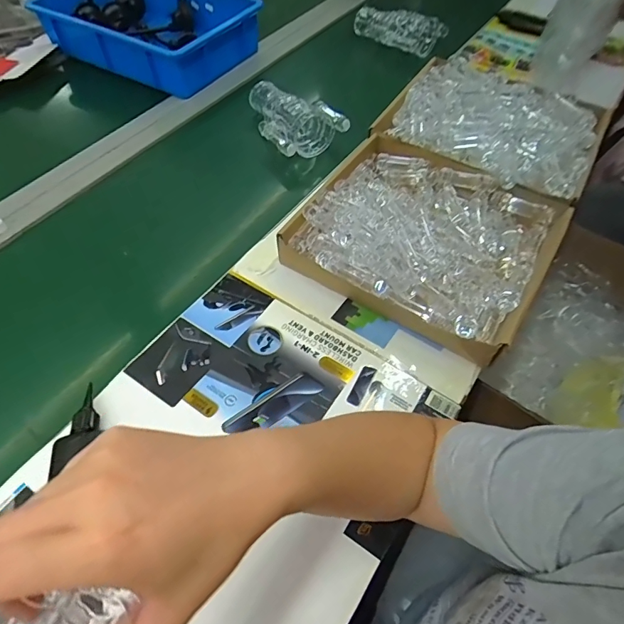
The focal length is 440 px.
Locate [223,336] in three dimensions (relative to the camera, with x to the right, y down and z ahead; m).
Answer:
(-0.108, 0.029, 0.526)

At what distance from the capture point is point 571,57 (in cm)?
79.6

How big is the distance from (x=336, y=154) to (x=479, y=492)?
25.52 inches

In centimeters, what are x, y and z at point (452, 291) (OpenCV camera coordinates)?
(17.1, -2.5, 53.3)

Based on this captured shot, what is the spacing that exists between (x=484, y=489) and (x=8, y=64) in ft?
3.733

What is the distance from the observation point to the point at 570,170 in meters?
0.611

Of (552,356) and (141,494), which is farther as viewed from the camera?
(552,356)

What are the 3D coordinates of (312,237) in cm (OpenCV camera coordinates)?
(0.1, -9.5, 55.7)

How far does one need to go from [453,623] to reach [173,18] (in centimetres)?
116.7

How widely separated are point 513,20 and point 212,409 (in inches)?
46.27

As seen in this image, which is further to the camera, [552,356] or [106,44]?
[106,44]

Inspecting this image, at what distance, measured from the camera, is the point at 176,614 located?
0.609 feet

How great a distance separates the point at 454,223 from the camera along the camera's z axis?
603 mm

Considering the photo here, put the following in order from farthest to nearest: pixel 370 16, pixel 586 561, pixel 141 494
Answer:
pixel 370 16 → pixel 586 561 → pixel 141 494

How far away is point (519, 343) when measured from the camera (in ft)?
2.373

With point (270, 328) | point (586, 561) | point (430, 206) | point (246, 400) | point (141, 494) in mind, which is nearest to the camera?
point (141, 494)

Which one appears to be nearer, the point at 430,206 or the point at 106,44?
the point at 430,206

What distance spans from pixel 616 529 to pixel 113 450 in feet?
0.837

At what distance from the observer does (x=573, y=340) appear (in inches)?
29.86

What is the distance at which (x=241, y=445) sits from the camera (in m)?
0.235

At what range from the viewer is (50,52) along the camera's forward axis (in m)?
0.919

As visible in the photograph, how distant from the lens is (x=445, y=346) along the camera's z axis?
20.09 inches

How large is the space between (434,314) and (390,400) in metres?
0.111
